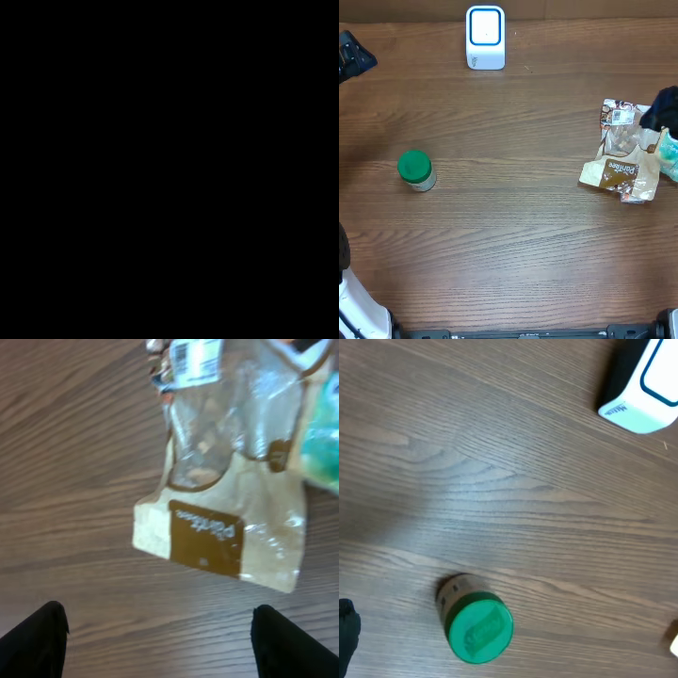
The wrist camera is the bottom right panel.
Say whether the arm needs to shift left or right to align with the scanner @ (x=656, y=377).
Right, I think.
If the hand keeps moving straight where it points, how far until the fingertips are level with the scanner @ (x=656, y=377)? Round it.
The scanner @ (x=656, y=377) is 32 centimeters ahead.
